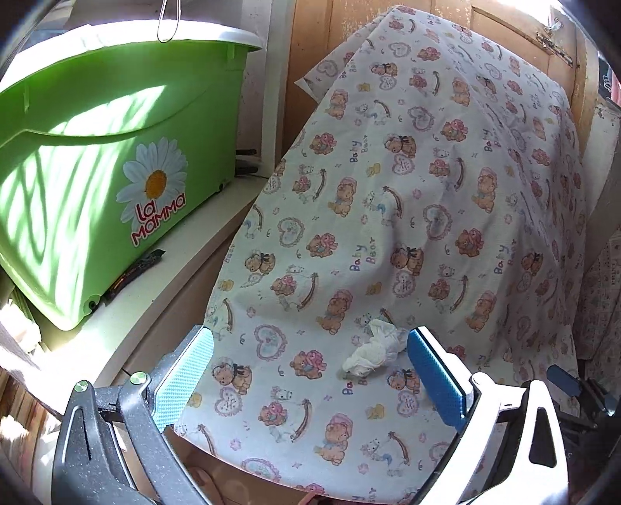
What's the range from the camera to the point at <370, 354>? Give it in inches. Estimated at 8.2 in.
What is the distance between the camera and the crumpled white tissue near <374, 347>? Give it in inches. Depth: 8.3 in.
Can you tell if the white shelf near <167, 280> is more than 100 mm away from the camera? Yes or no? Yes.
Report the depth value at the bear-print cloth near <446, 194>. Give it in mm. Roughly 211 mm from the viewpoint.
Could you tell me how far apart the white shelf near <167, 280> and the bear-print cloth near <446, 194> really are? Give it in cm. They're about 32.3 cm apart.
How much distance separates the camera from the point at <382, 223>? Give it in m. About 0.227 m from the camera.
